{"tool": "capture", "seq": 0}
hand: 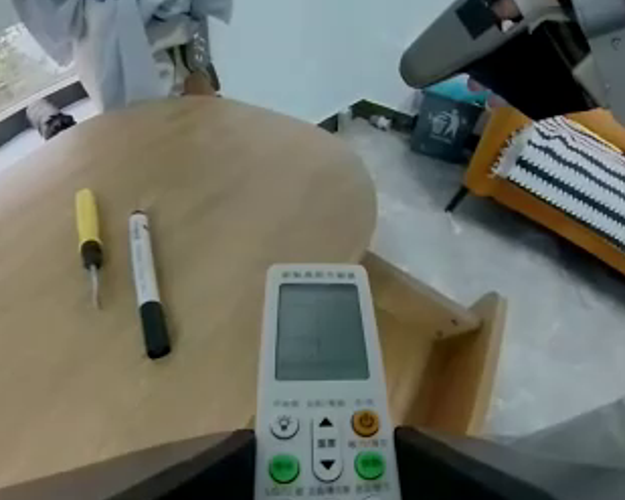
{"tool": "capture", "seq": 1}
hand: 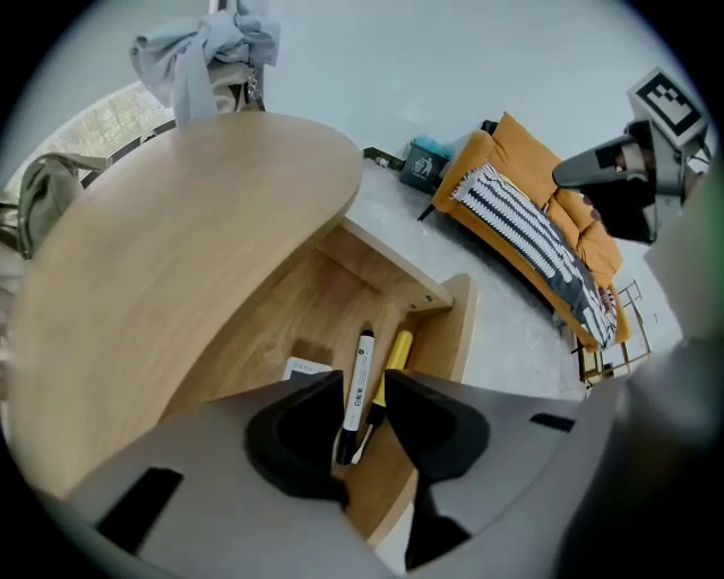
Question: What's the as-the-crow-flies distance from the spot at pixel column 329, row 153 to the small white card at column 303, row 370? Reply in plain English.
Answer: Estimated: 22.3 cm.

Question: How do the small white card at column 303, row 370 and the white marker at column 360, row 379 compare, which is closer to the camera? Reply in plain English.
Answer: The small white card, it seems.

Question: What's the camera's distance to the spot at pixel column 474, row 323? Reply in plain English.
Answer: It's roughly 66.6 cm from the lens.

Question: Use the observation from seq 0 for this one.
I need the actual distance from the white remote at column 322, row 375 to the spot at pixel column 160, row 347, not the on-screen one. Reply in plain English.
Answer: I'd say 13.3 cm.

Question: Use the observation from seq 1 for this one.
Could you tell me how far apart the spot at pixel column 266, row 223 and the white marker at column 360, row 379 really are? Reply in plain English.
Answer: Roughly 16.5 cm in a straight line.

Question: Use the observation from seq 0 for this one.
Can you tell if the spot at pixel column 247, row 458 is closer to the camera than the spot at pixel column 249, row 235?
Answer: Yes

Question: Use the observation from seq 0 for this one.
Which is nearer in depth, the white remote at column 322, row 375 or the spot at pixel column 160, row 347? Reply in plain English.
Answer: The white remote at column 322, row 375 sits closer.

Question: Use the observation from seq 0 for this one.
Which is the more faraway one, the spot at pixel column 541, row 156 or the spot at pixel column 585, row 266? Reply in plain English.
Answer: It would be the spot at pixel column 585, row 266.

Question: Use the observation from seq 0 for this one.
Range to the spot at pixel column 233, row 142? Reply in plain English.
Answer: Depth: 37.0 cm.

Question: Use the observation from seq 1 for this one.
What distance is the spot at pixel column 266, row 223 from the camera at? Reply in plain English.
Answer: 9.4 cm.

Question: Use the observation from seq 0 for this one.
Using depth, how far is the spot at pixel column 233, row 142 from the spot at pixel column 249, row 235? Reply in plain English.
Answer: My estimate is 16.7 cm.

